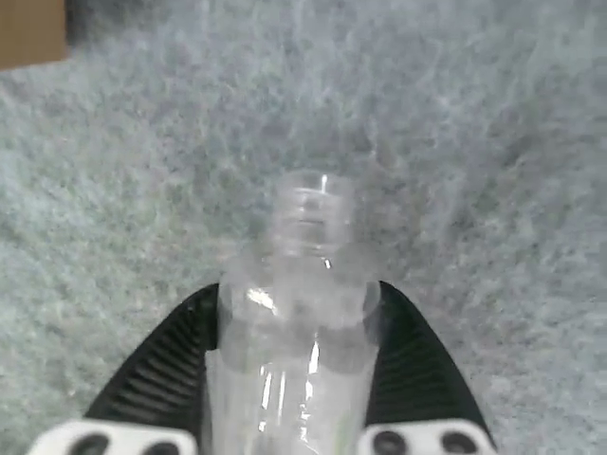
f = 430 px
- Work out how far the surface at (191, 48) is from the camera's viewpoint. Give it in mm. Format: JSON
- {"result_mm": 109}
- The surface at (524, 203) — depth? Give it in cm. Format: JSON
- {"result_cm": 12.2}
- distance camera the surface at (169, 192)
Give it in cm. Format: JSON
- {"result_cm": 12.6}
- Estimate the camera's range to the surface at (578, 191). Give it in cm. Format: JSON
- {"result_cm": 12.0}
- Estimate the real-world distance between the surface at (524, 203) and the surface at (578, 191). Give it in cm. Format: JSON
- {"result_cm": 1.4}
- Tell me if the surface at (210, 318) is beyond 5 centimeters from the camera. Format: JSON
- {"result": true}
